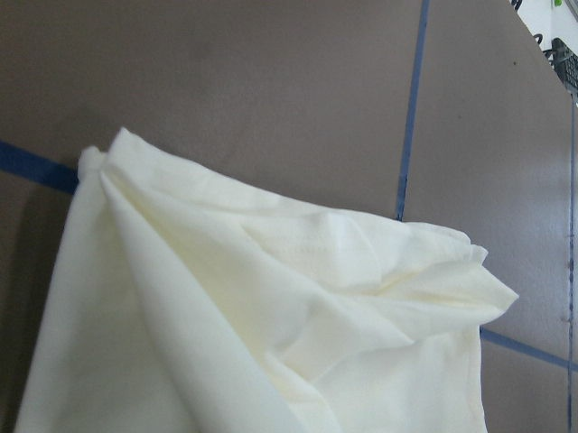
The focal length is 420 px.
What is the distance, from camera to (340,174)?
27.3 cm

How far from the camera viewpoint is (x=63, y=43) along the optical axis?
0.169 meters

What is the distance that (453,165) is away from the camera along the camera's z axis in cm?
37.8

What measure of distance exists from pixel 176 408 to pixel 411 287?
0.184 m

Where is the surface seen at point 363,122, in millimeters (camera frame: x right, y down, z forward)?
(52, -68, 297)

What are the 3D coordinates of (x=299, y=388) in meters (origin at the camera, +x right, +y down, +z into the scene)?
(0.005, 0.089, 0.221)

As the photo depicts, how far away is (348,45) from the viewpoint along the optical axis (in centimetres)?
29.5

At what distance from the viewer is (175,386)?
18.0 centimetres

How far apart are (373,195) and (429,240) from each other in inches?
2.63

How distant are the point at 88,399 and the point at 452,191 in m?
0.320

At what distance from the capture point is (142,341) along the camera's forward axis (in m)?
0.174

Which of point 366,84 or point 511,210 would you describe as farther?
point 511,210

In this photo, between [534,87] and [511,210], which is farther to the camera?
[534,87]

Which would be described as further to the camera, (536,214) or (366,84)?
(536,214)

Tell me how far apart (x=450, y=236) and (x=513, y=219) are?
151mm

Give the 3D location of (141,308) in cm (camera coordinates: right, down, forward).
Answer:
(-6.1, 3.7, 17.4)

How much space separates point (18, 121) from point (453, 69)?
36.9 cm

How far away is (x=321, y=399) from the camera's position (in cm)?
23.2

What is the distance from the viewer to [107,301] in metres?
0.167

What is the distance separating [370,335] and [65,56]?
21.4 cm

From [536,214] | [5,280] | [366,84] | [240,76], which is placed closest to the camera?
[5,280]

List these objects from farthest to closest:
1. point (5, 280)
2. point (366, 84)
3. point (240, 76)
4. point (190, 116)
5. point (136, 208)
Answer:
point (366, 84) → point (240, 76) → point (190, 116) → point (136, 208) → point (5, 280)

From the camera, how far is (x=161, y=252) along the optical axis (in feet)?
0.590
